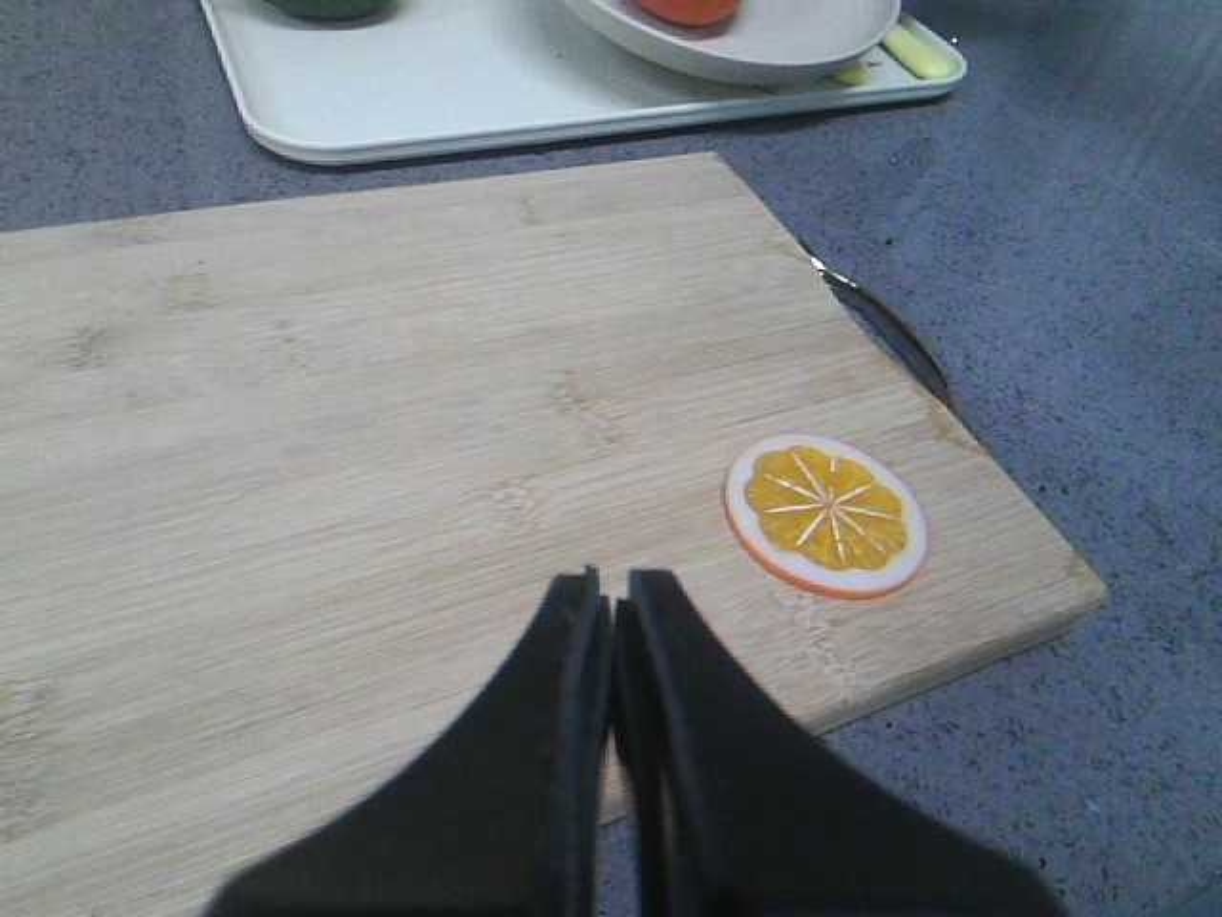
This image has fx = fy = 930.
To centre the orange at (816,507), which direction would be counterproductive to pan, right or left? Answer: Left
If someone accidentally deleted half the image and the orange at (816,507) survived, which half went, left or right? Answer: Left
